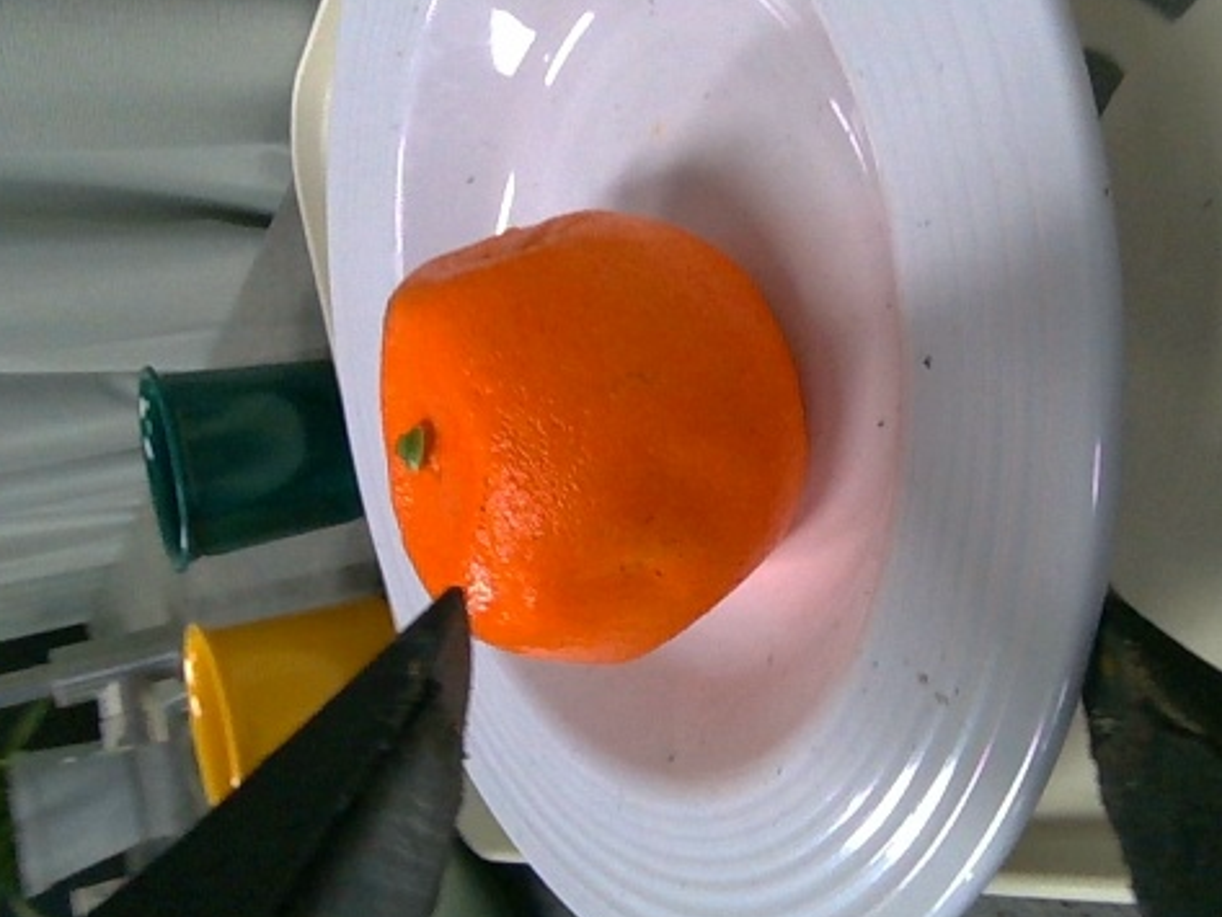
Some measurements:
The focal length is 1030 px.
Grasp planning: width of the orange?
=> 6.4 centimetres
